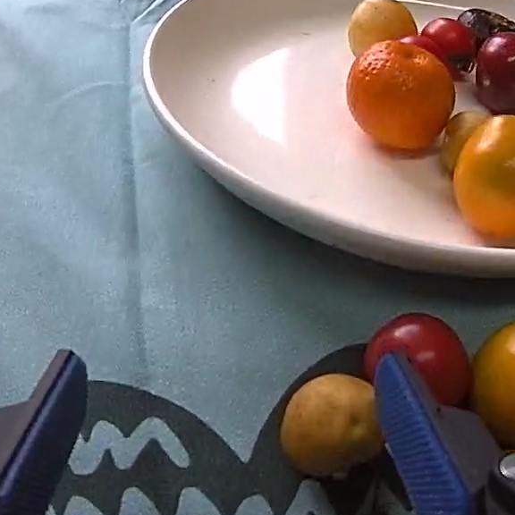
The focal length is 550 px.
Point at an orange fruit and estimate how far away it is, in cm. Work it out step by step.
Location: (400, 86)
Edges: (350, 68), (447, 121)
Size in pixels = √((447 − 350)² + (121 − 68)²) = 111 px
Real size ≈ 4.4 cm
Depth = focal length × real size / size in pixels = 550 × 4.4 / 111 = 21.8 cm
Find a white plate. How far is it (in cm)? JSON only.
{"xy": [246, 66], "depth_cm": 27.0}
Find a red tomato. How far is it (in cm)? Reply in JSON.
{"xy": [430, 344], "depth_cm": 13.7}
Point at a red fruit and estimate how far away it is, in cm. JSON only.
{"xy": [514, 70], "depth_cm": 22.1}
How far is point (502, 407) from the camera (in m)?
0.122
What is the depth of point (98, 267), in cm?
18.7
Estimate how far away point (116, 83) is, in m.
0.267
